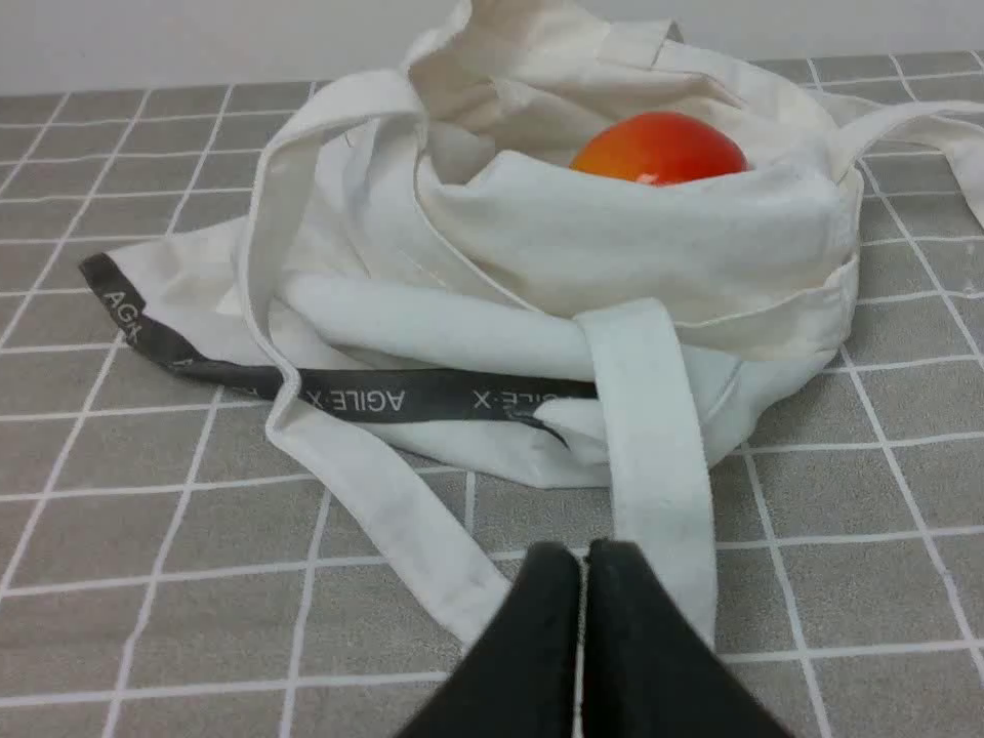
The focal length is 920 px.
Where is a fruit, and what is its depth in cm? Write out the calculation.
Location: (658, 150)
Edges: (583, 149), (739, 149)
Apparent span = 739 - 583 = 156 px
Actual span: about 5.8 cm
Distance from the camera = focal length * actual span / apparent span = 920 * 5.8 / 156 = 34.2 cm
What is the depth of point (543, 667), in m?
0.084
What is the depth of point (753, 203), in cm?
30.4
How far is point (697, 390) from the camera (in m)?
0.269
